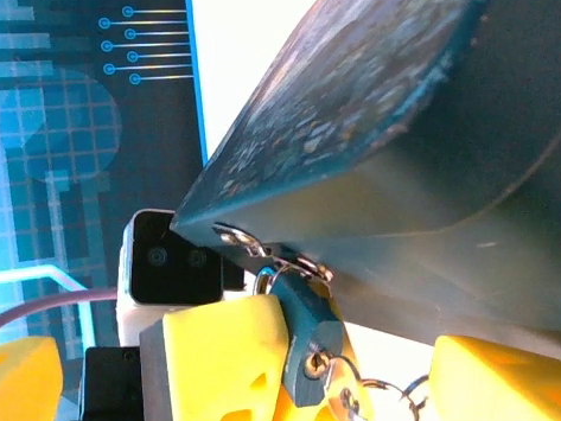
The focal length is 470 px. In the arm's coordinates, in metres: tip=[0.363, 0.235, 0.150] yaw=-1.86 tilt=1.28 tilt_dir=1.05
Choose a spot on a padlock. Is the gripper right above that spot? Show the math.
Padlock: at (305, 338)
Going straight down, the gripper lands: right of the image
Gap right in the image ≈ -0.012 m
Gap up in the image ≈ -0.006 m
Image right, in the arm's axes = (cos(yaw), sin(yaw)) = (cos(-1.86), sin(-1.86)) = (-0.285, -0.958)
Image up, in the arm's axes = (-sin(yaw), cos(yaw)) = (0.958, -0.285)
Move = gap right × image right + gap up × image up = -0.012 × (-0.285, -0.958) + (-0.006) × (0.958, -0.285) = (-0.002, 0.013) m
Target = tip + move = (0.363, 0.235) + (-0.002, 0.013) = (0.361, 0.248) m
Length of the move = √((-0.002)² + 0.013²) = 0.013 m
Lined up (within 0.02 m)? 0.013 < 0.02, so yes
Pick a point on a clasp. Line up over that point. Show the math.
Clasp: at (253, 246)
Going straight down, the gripper lands: right of the image
Gap right in the image ≈ -0.034 m
Gap up in the image ≈ 0.010 m
Image right, in the arm's axes = (cos(yaw), sin(yaw)) = (cos(-1.86), sin(-1.86)) = (-0.285, -0.958)
Image up, in the arm's axes = (-sin(yaw), cos(yaw)) = (0.958, -0.285)
Move = gap right × image right + gap up × image up = -0.034 × (-0.285, -0.958) + 0.010 × (0.958, -0.285) = (0.019, 0.030) m
Target = tip + move = (0.363, 0.235) + (0.019, 0.030) = (0.382, 0.265) m
Length of the move = √(0.019² + 0.030²) = 0.036 m
Lined up already (within 0.02 m)? 0.036 ≥ 0.02, so no
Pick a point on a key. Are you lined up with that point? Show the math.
Key: at (340, 406)
Going straight down, the gripper lands: right of the image
Gap right in the image ≈ -0.012 m
Gap up in the image ≈ -0.027 m
Image right, in the arm's axes = (cos(yaw), sin(yaw)) = (cos(-1.86), sin(-1.86)) = (-0.285, -0.958)
Image up, in the arm's axes = (-sin(yaw), cos(yaw)) = (0.958, -0.285)
Move = gap right × image right + gap up × image up = -0.012 × (-0.285, -0.958) + (-0.027) × (0.958, -0.285) = (-0.022, 0.019) m
Target = tip + move = (0.363, 0.235) + (-0.022, 0.019) = (0.341, 0.254) m
Length of the move = √((-0.022)² + 0.019²) = 0.029 m
Lined up (within 0.02 m)? 0.029 ≥ 0.02, so no
